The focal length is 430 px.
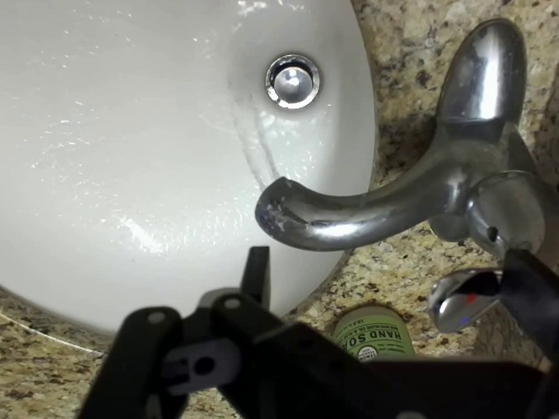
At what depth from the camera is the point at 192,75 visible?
398 millimetres

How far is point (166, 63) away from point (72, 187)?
148 millimetres

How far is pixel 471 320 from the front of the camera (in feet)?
0.518

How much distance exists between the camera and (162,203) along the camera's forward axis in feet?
1.483

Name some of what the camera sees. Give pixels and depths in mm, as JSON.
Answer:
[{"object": "basin", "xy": [157, 117], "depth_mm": 413}]

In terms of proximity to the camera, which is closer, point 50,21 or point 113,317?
point 50,21

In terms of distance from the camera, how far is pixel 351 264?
0.348m

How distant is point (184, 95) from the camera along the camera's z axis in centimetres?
40.7

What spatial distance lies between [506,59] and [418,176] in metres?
0.086

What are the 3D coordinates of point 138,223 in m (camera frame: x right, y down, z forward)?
(-0.144, 0.015, 0.452)

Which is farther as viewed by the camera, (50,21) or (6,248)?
(6,248)

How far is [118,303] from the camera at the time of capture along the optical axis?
1.453 feet

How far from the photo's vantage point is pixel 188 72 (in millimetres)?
396

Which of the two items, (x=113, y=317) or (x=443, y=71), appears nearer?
(x=443, y=71)

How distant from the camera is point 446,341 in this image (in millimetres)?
413

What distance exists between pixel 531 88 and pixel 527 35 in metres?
0.035

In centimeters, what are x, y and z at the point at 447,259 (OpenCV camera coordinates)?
(13.9, 4.1, 34.6)

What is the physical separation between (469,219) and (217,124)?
0.273 meters
